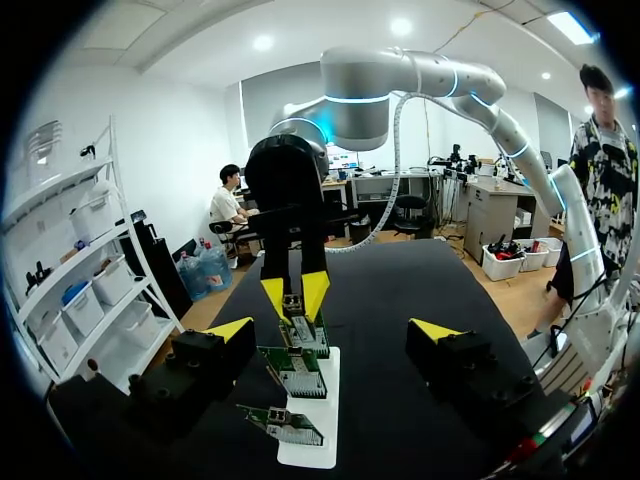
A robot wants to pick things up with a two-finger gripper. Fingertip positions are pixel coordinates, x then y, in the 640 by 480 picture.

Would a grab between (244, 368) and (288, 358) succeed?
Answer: No

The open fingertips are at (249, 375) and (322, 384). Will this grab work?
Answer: No

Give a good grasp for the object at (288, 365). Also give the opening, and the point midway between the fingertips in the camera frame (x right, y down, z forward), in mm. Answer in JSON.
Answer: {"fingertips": [[254, 359], [328, 364]], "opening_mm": 90, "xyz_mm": [-46, 134, 208]}

